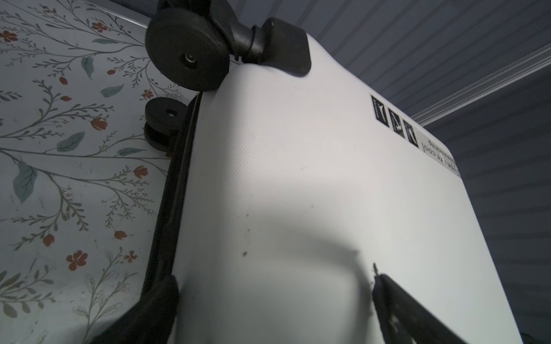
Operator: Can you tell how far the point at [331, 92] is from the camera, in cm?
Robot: 14.1
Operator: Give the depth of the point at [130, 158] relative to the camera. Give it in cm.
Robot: 25.8
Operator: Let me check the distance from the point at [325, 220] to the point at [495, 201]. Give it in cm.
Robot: 75.4
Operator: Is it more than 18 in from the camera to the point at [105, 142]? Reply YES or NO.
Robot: NO
